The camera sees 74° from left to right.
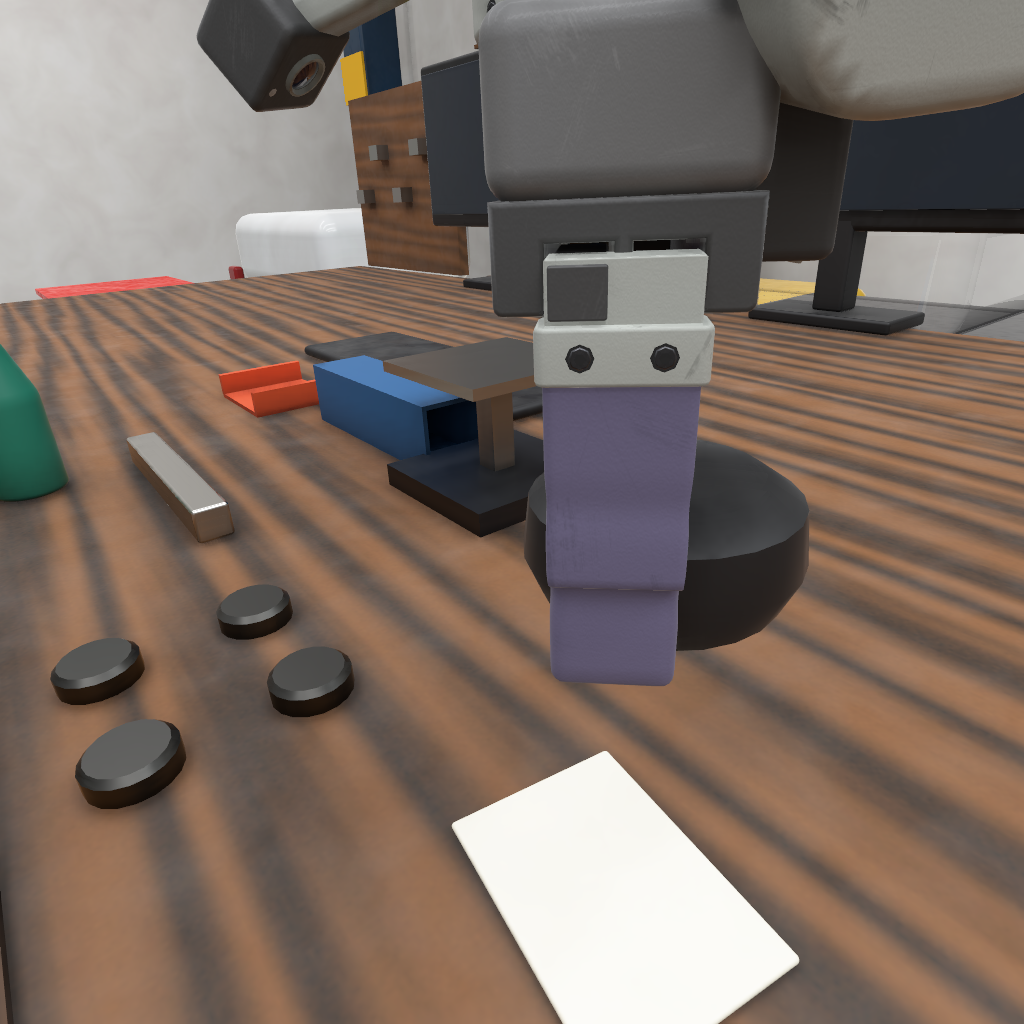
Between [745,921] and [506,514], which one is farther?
[506,514]

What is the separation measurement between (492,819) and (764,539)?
0.522 ft

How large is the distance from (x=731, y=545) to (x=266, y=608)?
0.291 meters

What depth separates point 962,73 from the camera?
0.338 feet

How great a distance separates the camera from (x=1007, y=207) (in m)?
0.870

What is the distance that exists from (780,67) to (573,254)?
4.1 cm

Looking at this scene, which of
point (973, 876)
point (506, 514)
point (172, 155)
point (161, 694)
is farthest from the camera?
point (172, 155)

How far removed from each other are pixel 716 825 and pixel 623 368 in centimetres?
20.2

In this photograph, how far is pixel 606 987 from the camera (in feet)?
0.657

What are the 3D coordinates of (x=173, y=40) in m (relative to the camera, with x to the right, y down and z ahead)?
(-2.374, -3.307, 4.752)

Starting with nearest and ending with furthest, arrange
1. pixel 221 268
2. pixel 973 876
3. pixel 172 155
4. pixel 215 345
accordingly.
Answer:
1. pixel 973 876
2. pixel 215 345
3. pixel 172 155
4. pixel 221 268

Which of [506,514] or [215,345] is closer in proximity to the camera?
[506,514]

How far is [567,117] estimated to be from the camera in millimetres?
112

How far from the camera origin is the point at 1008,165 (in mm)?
857

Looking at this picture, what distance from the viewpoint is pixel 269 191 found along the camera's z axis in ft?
17.840

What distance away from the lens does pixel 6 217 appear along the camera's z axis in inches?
177.14

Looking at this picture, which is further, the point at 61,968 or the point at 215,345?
the point at 215,345

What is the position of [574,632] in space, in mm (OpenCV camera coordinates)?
(14, 27, 153)

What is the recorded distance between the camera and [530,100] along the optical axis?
11.2 cm

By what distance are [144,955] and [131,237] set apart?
5.855 metres

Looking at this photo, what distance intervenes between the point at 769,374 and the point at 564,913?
2.447 feet

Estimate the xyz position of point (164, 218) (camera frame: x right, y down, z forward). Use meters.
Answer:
(-2.592, -2.189, 5.053)

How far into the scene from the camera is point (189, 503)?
0.480m
